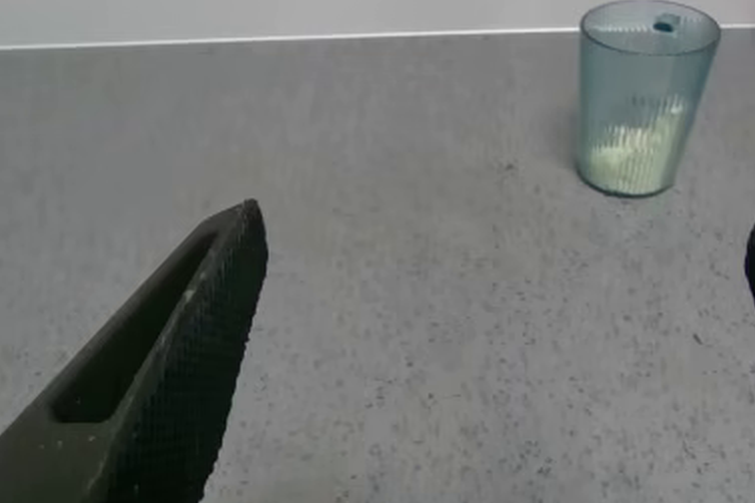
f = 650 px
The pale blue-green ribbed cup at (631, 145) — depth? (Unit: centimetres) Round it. The camera is 42 cm from the pale blue-green ribbed cup at (631, 145).
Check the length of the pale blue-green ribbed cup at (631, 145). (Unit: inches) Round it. Approximately 5 in.
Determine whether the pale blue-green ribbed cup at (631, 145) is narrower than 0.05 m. no
